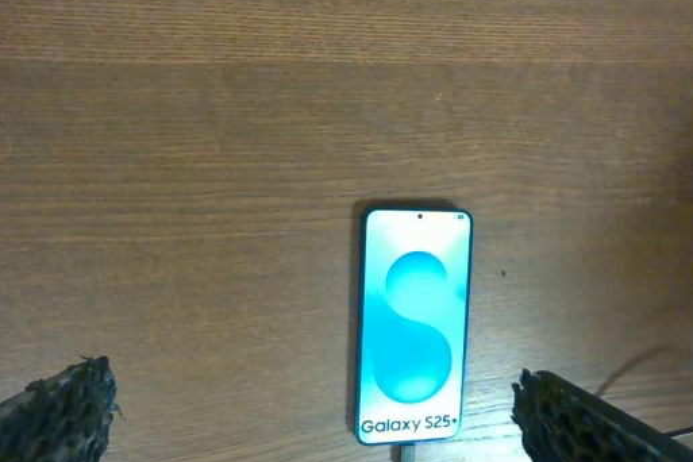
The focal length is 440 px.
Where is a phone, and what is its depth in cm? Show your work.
Position in the image: (418, 239)
Edge pixels: (408, 442), (417, 209)
Size in the image = sqrt((417 - 408)**2 + (442 - 209)**2) = 233 px
Real size ~ 15.8 cm
Depth = focal length * real size / size in the image = 440 * 15.8 / 233 = 29.8 cm
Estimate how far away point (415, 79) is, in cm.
29.1
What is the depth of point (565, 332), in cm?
32.6
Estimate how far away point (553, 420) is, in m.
0.086
